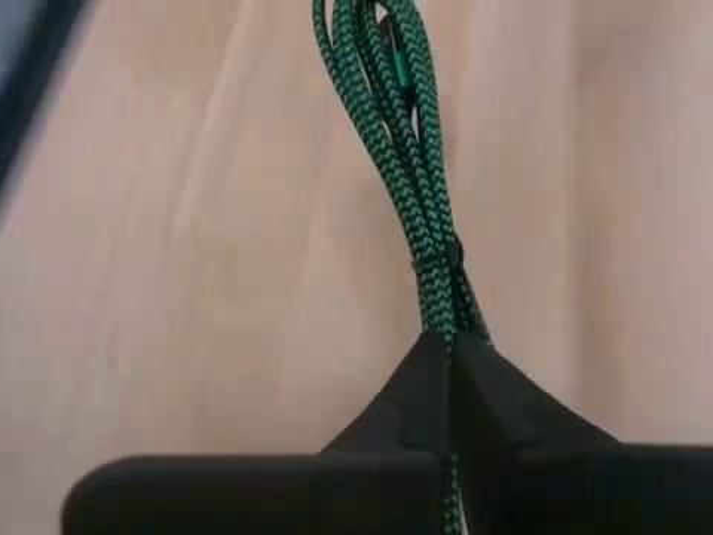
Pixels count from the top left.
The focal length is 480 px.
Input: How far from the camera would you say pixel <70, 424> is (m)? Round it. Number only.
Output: 0.13
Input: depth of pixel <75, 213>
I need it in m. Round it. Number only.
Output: 0.15
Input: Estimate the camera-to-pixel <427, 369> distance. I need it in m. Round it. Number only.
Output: 0.08
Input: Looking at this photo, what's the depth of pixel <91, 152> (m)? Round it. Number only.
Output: 0.16
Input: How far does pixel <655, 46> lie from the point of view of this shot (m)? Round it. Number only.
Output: 0.17
